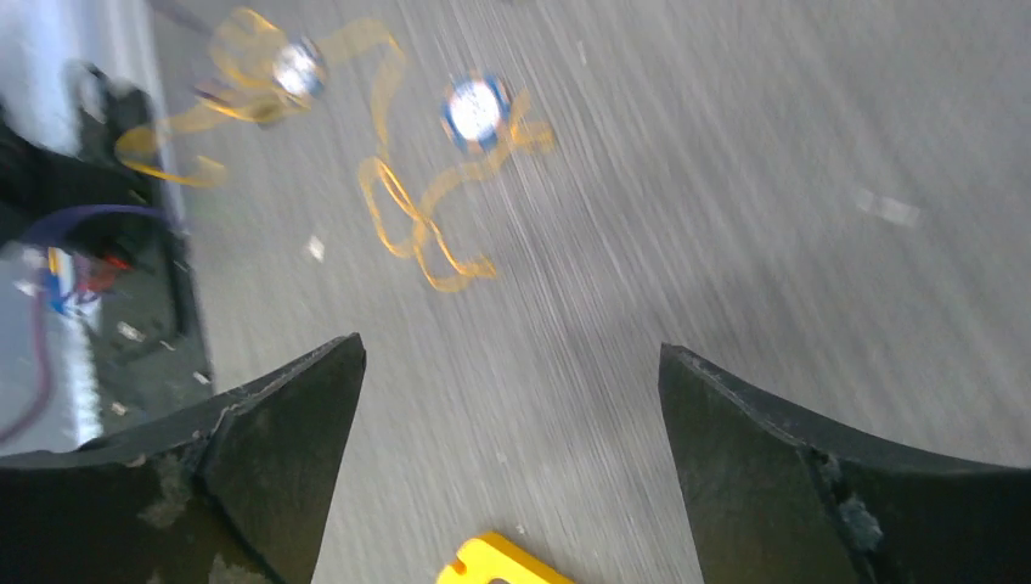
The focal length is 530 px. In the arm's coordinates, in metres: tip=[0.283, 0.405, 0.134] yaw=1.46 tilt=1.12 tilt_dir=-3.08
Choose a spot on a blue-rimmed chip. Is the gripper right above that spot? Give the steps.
Blue-rimmed chip: pixel (478, 106)
Going straight down, the gripper lands at: (589, 374)
Error right in the picture ≈ -0.056 m
Error up in the picture ≈ 0.147 m
Picture right, in the arm's axes = (cos(yaw), sin(yaw)) = (cos(1.46), sin(1.46)) = (0.111, 0.994)
Picture up, in the arm's axes = (-sin(yaw), cos(yaw)) = (-0.994, 0.111)
Move = error right · picture right + error up · picture up = -0.056 · (0.111, 0.994) + 0.147 · (-0.994, 0.111) = (-0.152, -0.039) m
Target = tip + move = (0.283, 0.405) + (-0.152, -0.039) = (0.131, 0.366) m
Length of the move = √((-0.152)² + (-0.039)²) = 0.157 m
Lined up (within 0.02 m)? 0.157 ≥ 0.02, so no
